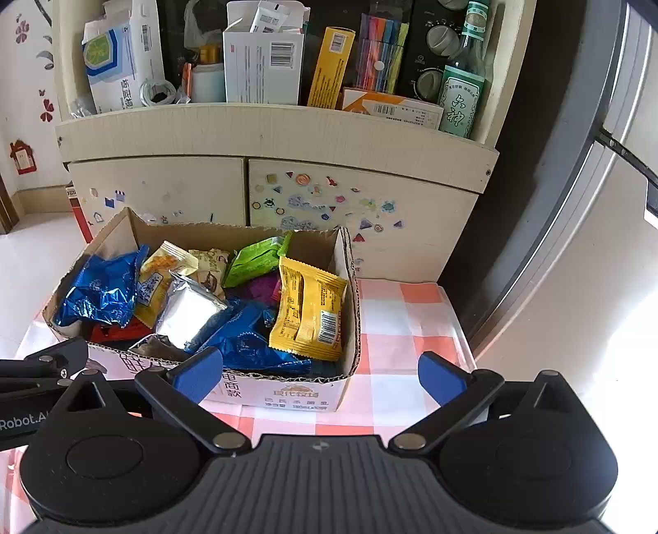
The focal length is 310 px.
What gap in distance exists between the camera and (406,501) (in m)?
0.040

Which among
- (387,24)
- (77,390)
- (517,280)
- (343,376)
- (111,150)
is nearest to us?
(77,390)

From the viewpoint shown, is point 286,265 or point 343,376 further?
point 286,265

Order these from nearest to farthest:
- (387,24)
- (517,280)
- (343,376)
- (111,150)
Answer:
(343,376), (387,24), (111,150), (517,280)

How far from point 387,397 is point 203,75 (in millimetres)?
380

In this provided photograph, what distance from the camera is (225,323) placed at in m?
0.233

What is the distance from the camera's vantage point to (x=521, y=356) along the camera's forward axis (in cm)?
37.2

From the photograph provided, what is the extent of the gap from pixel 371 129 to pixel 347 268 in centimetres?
14.0

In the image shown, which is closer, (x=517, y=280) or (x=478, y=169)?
(x=478, y=169)

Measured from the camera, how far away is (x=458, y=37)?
24.1 cm

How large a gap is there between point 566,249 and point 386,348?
0.226 meters

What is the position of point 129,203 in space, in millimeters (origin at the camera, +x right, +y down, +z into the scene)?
(-246, -99, 329)

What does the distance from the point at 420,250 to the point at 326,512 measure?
36.6 cm

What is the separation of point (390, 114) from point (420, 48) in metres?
0.103

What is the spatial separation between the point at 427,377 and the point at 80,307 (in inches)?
10.70

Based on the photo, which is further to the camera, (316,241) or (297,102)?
(316,241)

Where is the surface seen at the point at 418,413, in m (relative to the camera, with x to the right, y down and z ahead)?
(0.096, 0.130, 0.270)

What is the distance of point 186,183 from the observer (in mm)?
313

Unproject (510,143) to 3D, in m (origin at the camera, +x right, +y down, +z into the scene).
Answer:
(0.262, -0.190, 0.334)

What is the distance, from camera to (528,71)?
26.1 cm

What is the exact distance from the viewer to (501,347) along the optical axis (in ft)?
1.184

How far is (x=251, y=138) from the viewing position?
0.908 ft

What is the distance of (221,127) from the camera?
0.268 metres
